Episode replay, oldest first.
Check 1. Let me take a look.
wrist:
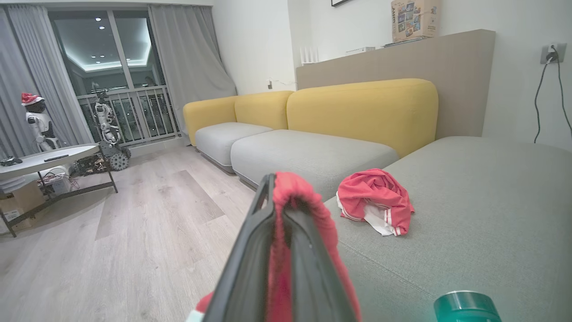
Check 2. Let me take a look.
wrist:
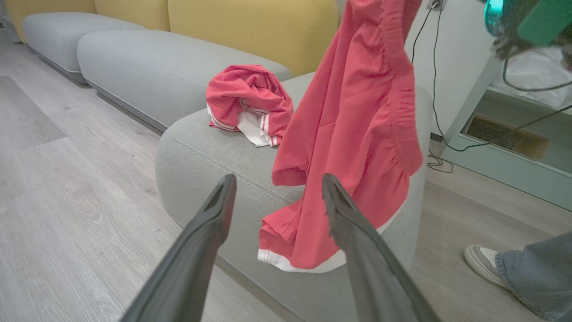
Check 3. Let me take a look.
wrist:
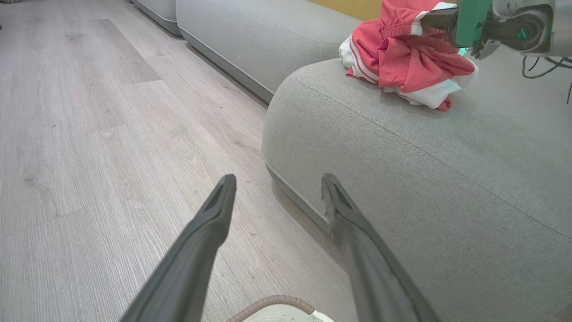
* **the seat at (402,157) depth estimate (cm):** 32
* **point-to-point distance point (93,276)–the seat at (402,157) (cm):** 60
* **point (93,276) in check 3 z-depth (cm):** 40
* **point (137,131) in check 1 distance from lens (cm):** 342
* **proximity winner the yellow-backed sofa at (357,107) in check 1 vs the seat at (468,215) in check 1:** seat
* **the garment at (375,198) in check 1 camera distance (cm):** 53
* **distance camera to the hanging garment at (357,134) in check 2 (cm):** 18
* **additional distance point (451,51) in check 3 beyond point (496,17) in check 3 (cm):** 7
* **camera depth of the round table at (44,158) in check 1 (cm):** 144
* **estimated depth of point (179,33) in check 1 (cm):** 330
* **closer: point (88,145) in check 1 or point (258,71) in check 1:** point (88,145) in check 1
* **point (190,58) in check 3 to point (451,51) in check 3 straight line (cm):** 129
